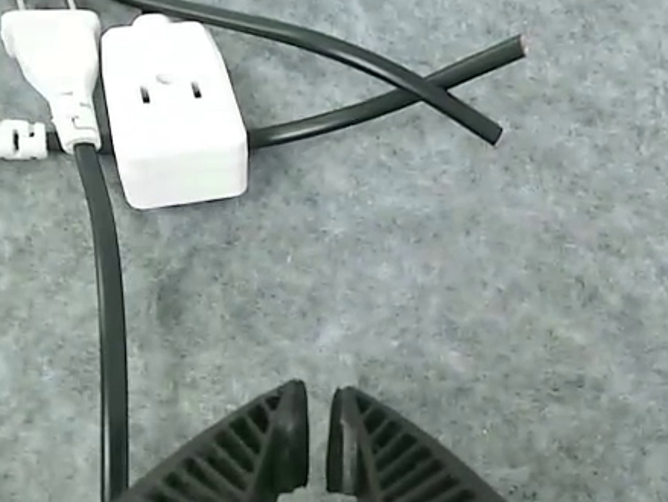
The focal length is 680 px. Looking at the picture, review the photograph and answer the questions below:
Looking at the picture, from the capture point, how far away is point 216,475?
10.1 cm

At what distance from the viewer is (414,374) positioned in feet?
0.569

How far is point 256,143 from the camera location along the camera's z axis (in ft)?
0.631

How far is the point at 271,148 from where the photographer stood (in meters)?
0.196

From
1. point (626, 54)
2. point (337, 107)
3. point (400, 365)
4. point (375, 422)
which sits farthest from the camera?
point (626, 54)

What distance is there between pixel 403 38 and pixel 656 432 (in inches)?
5.43

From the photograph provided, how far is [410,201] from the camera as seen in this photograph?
0.195 m

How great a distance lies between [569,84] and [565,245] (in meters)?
0.059

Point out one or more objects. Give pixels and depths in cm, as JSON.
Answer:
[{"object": "square socket", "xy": [177, 114], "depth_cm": 16.8}]

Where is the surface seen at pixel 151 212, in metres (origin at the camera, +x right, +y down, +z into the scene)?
(-0.047, -0.010, 0.182)

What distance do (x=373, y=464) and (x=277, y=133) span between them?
0.368ft

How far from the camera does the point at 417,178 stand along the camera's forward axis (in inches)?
7.81

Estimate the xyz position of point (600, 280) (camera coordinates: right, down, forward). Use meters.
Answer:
(0.076, 0.008, 0.193)

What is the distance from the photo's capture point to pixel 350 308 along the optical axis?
17.9 cm

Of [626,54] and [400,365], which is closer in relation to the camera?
[400,365]

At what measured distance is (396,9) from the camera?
0.735 ft

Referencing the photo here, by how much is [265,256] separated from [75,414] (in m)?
0.059

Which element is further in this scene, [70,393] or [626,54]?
[626,54]
